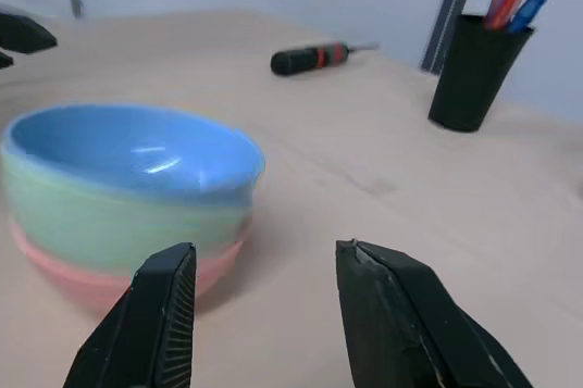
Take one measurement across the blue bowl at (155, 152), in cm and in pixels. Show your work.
True span ≈ 13.4 cm
Opposite edges: (6, 132), (263, 167)
Apparent span = √((263 - 6)² + (167 - 132)²) = 259 px
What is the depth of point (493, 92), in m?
0.462
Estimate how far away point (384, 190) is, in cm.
37.4
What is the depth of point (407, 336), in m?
0.062
